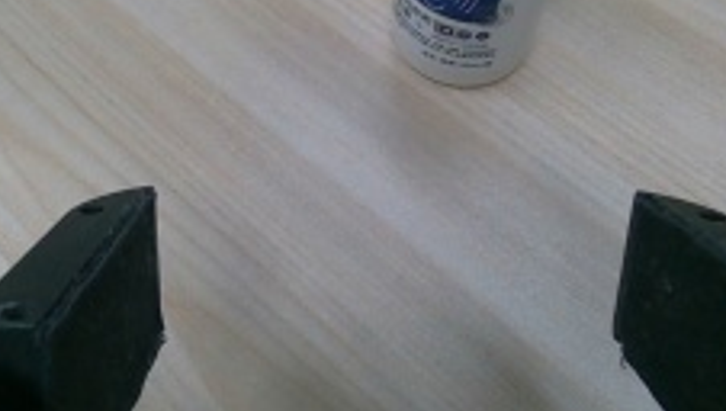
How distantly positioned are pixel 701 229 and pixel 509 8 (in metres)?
0.058

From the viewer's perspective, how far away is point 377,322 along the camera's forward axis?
12.9cm

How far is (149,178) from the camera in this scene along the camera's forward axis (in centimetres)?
13.8

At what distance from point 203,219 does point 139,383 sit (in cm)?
5.3

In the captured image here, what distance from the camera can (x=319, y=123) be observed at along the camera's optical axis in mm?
144

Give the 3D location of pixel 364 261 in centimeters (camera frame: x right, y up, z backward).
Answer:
(0.0, -1.1, -13.3)

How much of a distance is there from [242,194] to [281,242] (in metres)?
0.013

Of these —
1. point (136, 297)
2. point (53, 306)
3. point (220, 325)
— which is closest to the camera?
point (53, 306)

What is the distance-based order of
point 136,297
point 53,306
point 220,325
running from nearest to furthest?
point 53,306
point 136,297
point 220,325

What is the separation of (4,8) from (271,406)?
10.8cm

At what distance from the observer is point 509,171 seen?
5.57 inches

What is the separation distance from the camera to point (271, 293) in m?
0.130

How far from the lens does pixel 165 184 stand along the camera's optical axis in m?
0.138

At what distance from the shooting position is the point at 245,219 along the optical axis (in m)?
0.135

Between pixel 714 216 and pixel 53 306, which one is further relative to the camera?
pixel 714 216

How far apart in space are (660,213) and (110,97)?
0.109m

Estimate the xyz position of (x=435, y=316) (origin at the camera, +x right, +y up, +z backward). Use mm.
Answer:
(13, -20, -129)

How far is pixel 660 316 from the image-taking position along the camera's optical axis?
0.291 feet

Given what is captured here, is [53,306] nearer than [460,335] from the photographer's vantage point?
Yes

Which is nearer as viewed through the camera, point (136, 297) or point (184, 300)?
point (136, 297)

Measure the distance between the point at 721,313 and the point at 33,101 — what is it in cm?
13.2

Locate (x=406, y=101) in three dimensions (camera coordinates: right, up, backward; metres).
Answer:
(0.009, 0.022, -0.147)

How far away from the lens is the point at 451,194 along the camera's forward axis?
139 millimetres
